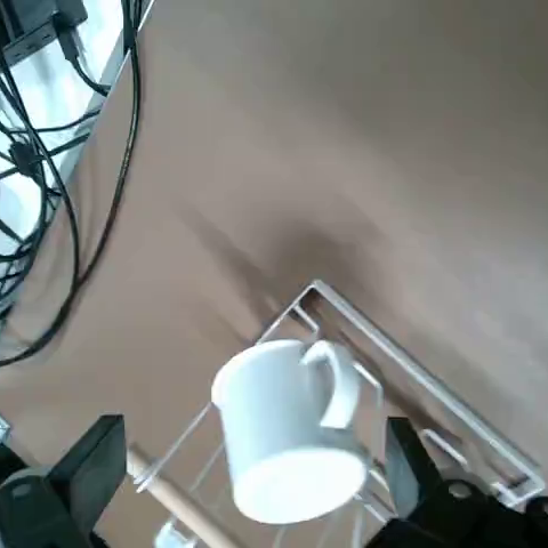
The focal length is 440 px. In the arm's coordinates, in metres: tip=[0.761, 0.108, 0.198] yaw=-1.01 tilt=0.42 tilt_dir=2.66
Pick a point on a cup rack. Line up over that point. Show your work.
Cup rack: at (207, 530)
Going straight down, the gripper lands at: (367, 270)
Gap right in the image ≈ -0.040 m
Gap up in the image ≈ -0.087 m
Image right, in the arm's axes = (cos(yaw), sin(yaw)) = (cos(-1.01), sin(-1.01)) = (0.532, -0.847)
Image up, in the arm's axes = (-sin(yaw), cos(yaw)) = (0.847, 0.532)
Move = gap right * image right + gap up * image up = -0.040 * (0.532, -0.847) + (-0.087) * (0.847, 0.532) = (-0.095, -0.012) m
New position = tip + move = (0.761, 0.108) + (-0.095, -0.012) = (0.666, 0.096) m
Distance to move = sqrt((-0.095)^2 + (-0.012)^2) = 0.096 m
Lined up before moving (within 0.02 m)? 0.096 >= 0.02, so no
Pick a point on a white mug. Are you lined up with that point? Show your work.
White mug: at (296, 457)
Going straight down, the gripper lands at: (367, 270)
Gap right in the image ≈ 0.004 m
Gap up in the image ≈ -0.035 m
Image right, in the arm's axes = (cos(yaw), sin(yaw)) = (cos(-1.01), sin(-1.01)) = (0.532, -0.847)
Image up, in the arm's axes = (-sin(yaw), cos(yaw)) = (0.847, 0.532)
Move = gap right * image right + gap up * image up = 0.004 * (0.532, -0.847) + (-0.035) * (0.847, 0.532) = (-0.028, -0.022) m
New position = tip + move = (0.761, 0.108) + (-0.028, -0.022) = (0.733, 0.086) m
Distance to move = sqrt((-0.028)^2 + (-0.022)^2) = 0.036 m
Lined up (within 0.02 m)? 0.036 >= 0.02, so no
